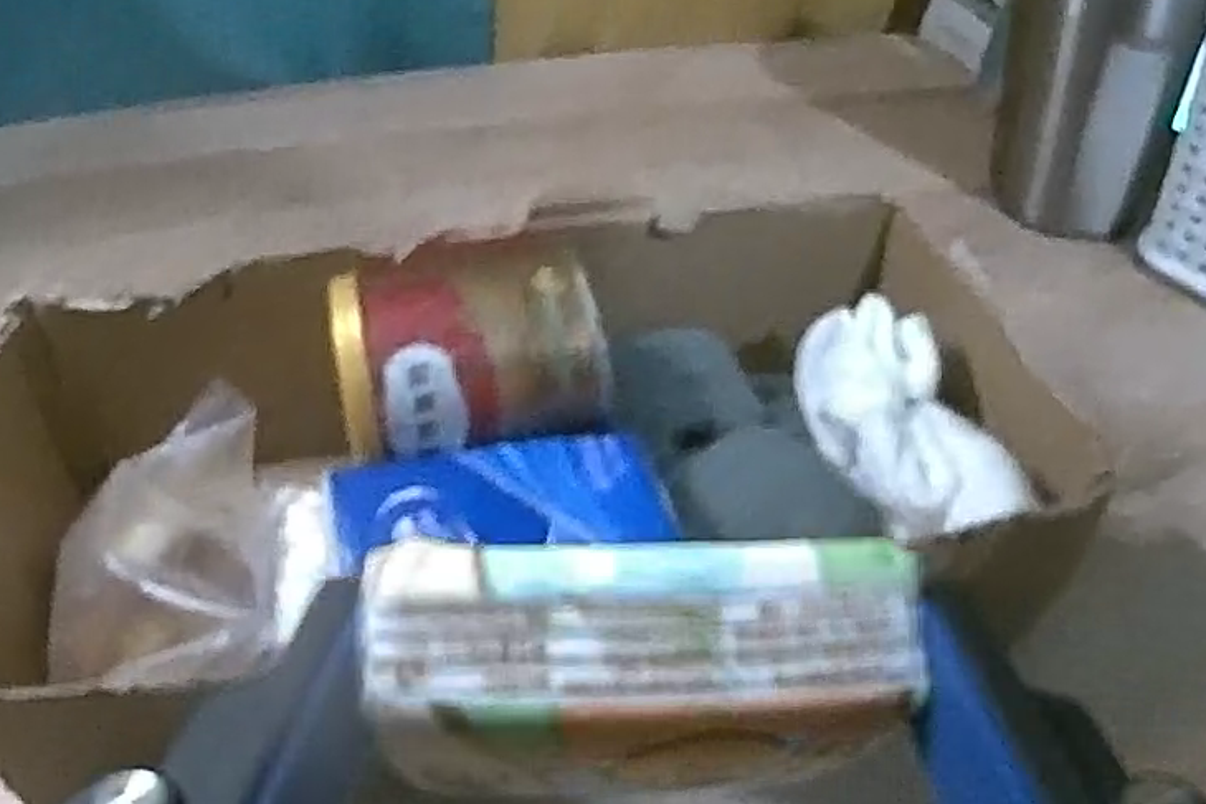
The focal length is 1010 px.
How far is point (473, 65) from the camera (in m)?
0.52
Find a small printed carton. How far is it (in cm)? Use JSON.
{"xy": [645, 629], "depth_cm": 10.7}
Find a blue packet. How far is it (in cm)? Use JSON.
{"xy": [504, 489], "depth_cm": 22.1}
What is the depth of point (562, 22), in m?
0.52
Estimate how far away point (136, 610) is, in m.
0.18
